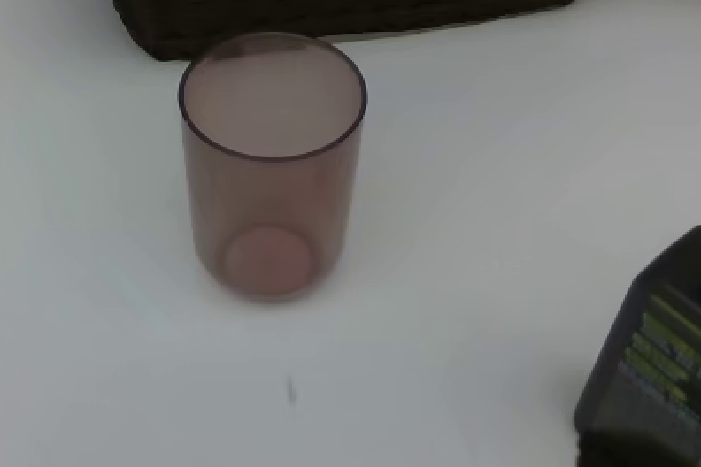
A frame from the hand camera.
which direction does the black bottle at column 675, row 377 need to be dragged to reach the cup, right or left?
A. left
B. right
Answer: A
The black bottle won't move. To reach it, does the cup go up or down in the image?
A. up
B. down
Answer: B
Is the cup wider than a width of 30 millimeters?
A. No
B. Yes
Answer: B
